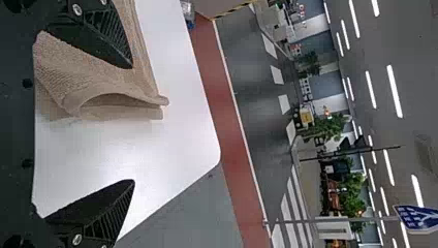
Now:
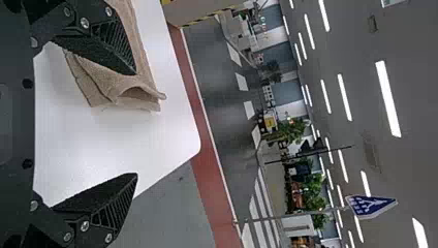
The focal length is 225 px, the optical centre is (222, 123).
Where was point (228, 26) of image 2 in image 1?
[264, 16]
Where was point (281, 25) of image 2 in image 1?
[322, 12]
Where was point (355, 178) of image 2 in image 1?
[404, 182]
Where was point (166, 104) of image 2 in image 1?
[176, 107]
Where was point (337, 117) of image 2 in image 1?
[384, 113]
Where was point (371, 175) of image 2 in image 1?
[424, 180]
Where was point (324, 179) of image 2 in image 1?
[365, 179]
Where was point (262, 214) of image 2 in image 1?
[295, 215]
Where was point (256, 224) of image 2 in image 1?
[288, 226]
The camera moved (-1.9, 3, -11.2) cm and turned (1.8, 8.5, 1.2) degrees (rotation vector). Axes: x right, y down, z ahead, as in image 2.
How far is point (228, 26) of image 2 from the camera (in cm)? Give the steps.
In image 1: (264, 16)
Lens distortion: small
With the camera's turn undone = (264, 16) rotated by (-1.8, -8.5, -1.2) degrees = (228, 26)
Disparity in x = 228 − 228 = 0 px, too small to triangulate
Estimated depth ≈ 670.1 cm
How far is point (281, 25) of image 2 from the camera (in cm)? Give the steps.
In image 1: (322, 12)
Lens distortion: small
With the camera's turn undone = (322, 12) rotated by (-1.8, -8.5, -1.2) degrees = (281, 24)
Disparity in y = 24 − 25 = -1 px, too small to triangulate
Estimated depth ≈ 1427.2 cm
